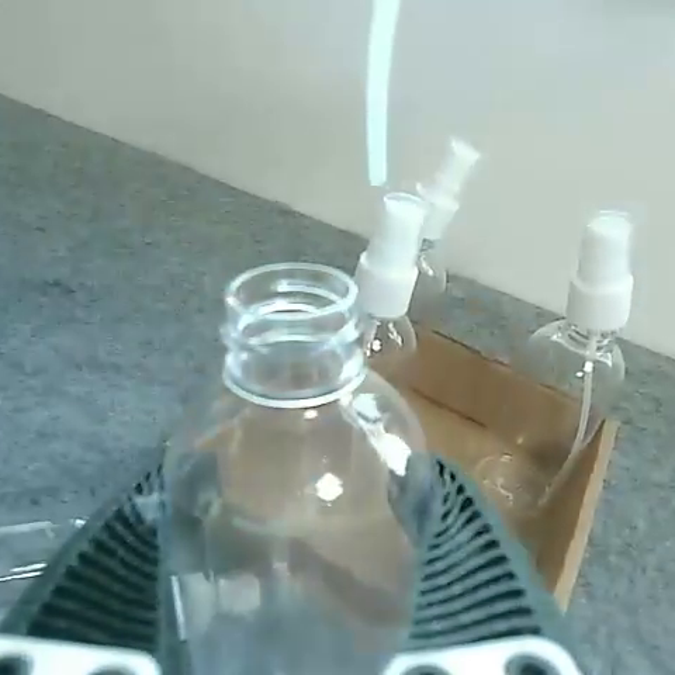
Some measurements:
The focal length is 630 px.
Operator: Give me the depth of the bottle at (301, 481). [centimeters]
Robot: approximately 9.8 cm
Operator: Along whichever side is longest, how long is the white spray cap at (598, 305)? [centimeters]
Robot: approximately 4.4 cm
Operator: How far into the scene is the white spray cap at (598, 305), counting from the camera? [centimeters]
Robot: approximately 23.6 cm
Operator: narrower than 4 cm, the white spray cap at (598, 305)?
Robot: yep
